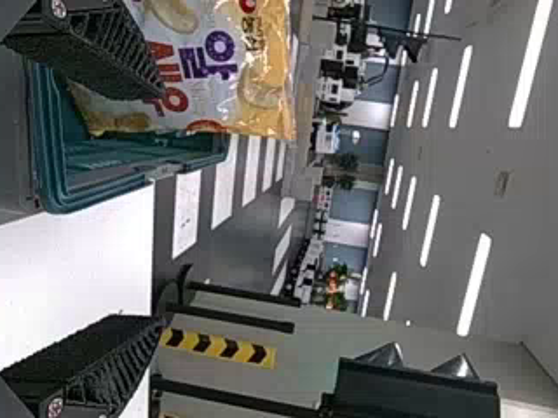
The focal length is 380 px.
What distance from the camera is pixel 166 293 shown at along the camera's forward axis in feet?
8.299

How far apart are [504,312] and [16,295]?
376.1 cm

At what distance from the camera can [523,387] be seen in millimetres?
2345

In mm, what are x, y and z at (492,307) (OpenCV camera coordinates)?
(2076, 960, 3523)

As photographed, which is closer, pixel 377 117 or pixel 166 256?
pixel 166 256

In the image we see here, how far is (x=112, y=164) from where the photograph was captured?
0.313 metres

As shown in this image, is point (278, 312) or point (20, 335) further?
point (278, 312)

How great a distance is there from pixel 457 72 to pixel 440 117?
971 millimetres

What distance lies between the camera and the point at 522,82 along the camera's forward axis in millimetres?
3572

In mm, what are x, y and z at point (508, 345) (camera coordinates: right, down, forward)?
(1813, 1086, 2853)

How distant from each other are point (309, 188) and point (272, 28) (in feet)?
21.586

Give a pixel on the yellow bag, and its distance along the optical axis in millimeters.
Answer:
[224,65], 364 millimeters

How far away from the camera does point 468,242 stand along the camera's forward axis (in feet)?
14.655

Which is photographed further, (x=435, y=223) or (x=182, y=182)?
(x=435, y=223)

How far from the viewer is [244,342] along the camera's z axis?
2.507 meters

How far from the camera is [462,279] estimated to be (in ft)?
14.445

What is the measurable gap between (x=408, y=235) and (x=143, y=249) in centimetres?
798.0

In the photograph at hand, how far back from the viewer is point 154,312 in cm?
244.2
